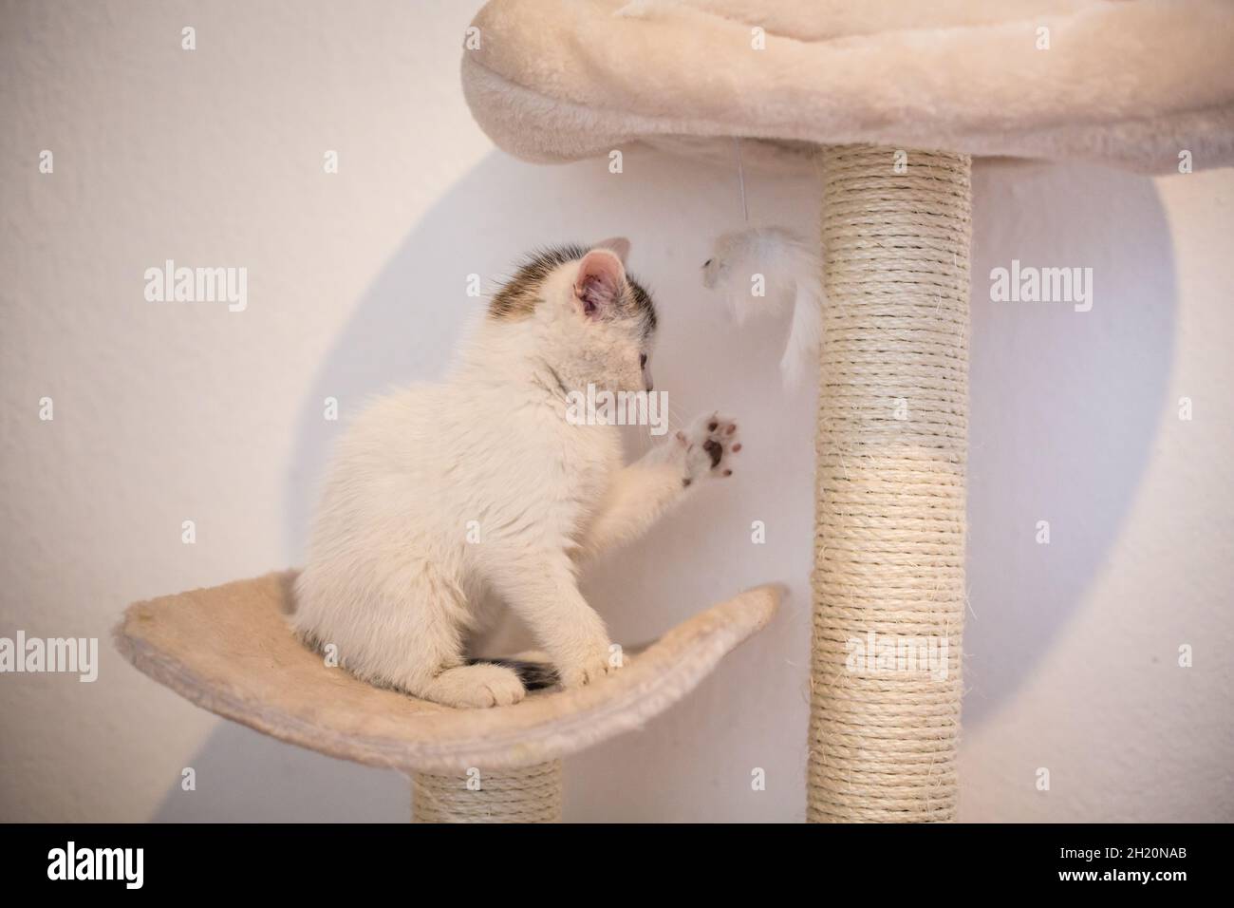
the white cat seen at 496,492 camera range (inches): 25
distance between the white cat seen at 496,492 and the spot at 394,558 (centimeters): 6
